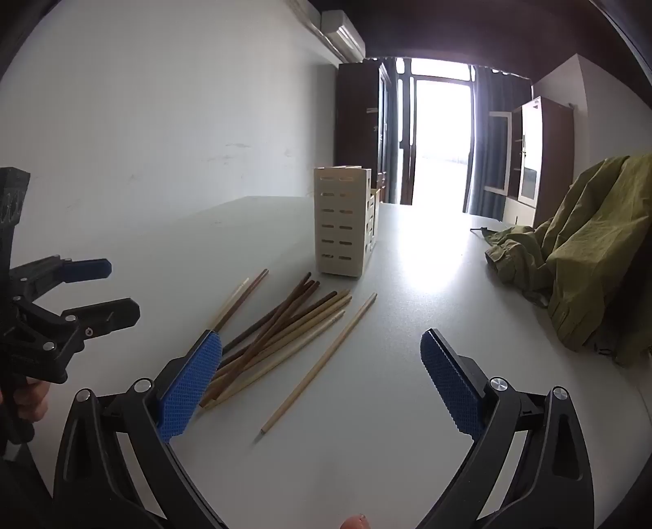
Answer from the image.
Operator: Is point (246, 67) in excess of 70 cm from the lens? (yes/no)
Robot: yes
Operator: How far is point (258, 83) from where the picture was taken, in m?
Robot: 1.092 m
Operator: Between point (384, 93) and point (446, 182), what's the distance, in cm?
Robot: 152.5 cm
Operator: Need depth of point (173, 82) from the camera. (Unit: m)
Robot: 0.631 m
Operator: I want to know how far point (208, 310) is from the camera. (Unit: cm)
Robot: 30.1 cm
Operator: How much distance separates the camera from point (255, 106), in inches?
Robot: 44.3 in
